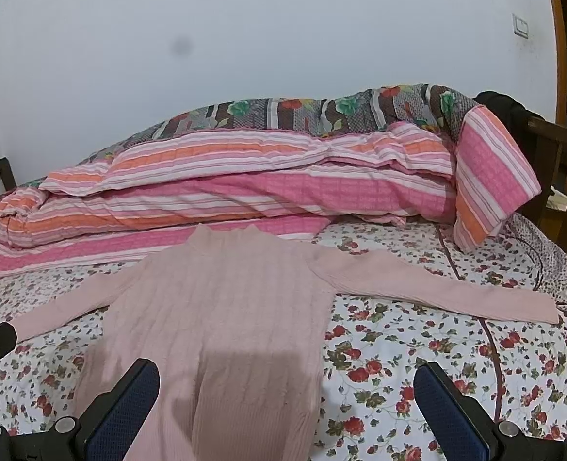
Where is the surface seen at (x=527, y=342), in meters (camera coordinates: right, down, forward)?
(0.346, 0.140, 0.294)

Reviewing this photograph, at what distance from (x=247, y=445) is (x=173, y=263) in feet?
1.302

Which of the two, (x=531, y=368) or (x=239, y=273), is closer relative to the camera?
(x=531, y=368)

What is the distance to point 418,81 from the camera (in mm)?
835

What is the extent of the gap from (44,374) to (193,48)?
36.78 inches

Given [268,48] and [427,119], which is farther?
[268,48]

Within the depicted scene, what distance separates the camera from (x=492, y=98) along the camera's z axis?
1.975 feet

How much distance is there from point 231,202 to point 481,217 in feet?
1.700

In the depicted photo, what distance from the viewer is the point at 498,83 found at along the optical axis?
82.2 centimetres

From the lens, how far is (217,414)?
271 millimetres

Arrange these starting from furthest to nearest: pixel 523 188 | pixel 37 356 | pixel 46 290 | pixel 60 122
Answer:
pixel 60 122 > pixel 46 290 > pixel 523 188 > pixel 37 356

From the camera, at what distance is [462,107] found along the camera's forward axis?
1.762 feet

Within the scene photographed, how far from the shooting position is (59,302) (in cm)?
47.3

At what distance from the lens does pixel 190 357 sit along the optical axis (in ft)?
1.103

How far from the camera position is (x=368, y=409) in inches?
10.45

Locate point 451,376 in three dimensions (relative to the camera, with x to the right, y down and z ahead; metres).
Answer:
(0.195, 0.160, 0.274)

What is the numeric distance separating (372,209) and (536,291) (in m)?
0.382

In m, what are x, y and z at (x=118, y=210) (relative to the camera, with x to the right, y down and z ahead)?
(-0.401, -0.061, 0.653)

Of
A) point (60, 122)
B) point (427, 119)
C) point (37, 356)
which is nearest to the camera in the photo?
point (37, 356)

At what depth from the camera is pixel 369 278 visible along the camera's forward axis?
1.501 feet

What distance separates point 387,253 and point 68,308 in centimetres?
60.4

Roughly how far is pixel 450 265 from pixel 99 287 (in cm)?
69.2
